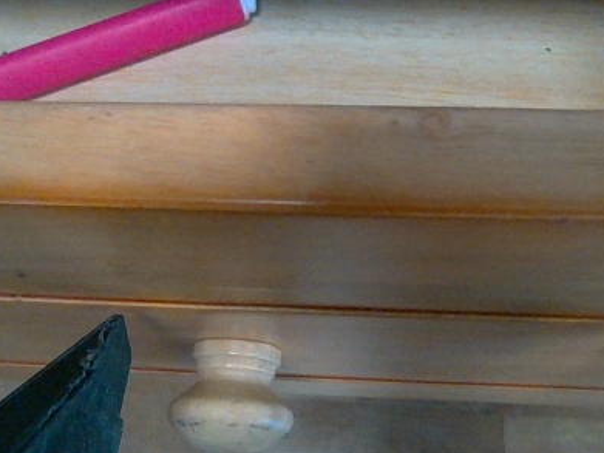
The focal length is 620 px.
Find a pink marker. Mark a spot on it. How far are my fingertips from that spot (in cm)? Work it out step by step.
Where the fingertips would meet: at (367, 331), depth ≈ 10.0 cm
Pink marker: at (88, 47), depth ≈ 17.7 cm
Ahead = object depth - fingertip depth = 17.7 - 10.0 = 7.7 cm
Right of the fingertips ≈ -7.4 cm
Down from the fingertips ≈ -6.5 cm
Straight-line distance = sqrt(ahead^2 + right^2 + down^2) = sqrt(7.7^2 + (-7.4)^2 + (-6.5)^2) = 12.5 cm
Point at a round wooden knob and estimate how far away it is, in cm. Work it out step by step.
Pixel: (229, 391)
Edges: (231, 339), (231, 450)
Size in pixels = 450 - 339 = 111 px
Real size ≈ 1.9 cm
Distance from the camera = focal length * real size / size in pixels = 620 * 1.9 / 111 = 10.6 cm
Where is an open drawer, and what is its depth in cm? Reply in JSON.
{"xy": [318, 163], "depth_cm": 7.1}
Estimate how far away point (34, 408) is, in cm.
7.6
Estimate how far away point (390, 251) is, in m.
0.079
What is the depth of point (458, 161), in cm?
7.0
